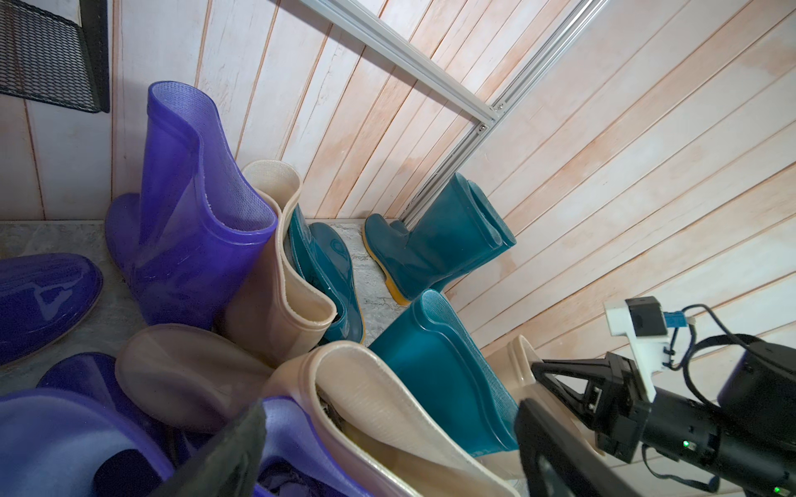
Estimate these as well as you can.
Q1. From the viewpoint of someone standing in front of the camera but facing toward the lens, on which side, left or right, does the beige boot at 280,314 sit relative to the blue boot at 427,347?
A1. right

Q2. If this image were rotated 180 degrees, on which side of the beige boot at 280,314 would the blue boot at 427,347 be, right or left?
A2. left

